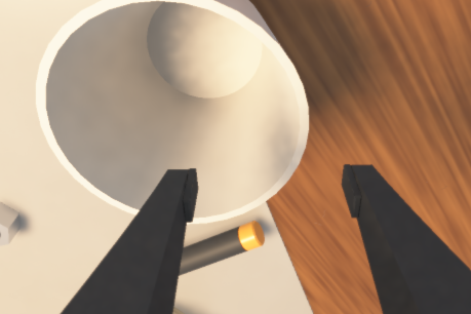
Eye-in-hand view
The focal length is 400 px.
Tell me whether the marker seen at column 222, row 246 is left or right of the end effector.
left

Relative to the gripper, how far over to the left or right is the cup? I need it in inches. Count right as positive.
-1.8

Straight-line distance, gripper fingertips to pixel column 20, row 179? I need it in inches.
7.7

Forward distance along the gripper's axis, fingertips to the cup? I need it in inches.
3.2

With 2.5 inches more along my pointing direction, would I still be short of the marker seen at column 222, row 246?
Yes

